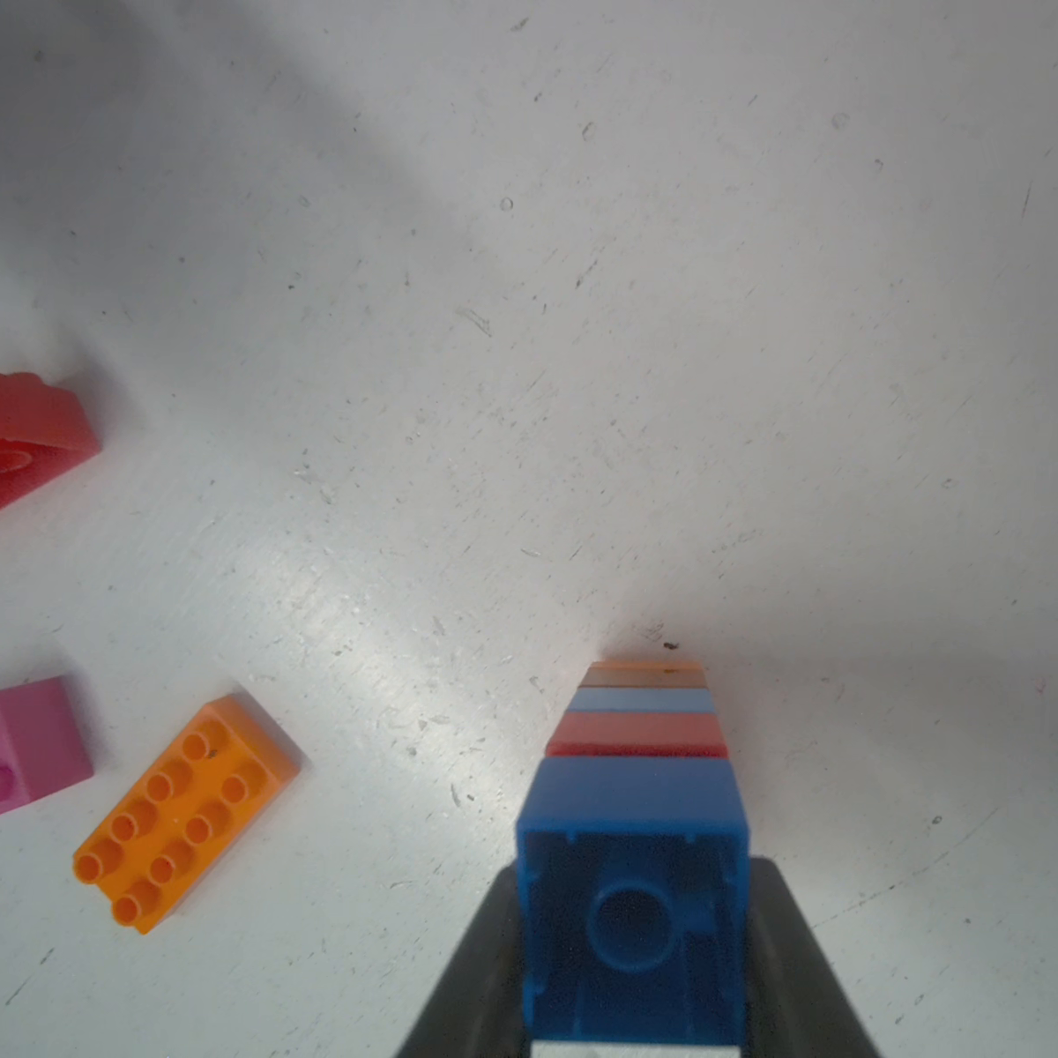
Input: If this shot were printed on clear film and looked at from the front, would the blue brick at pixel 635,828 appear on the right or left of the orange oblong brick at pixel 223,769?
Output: right
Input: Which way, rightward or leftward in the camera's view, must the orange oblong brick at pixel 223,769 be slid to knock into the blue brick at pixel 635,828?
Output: rightward
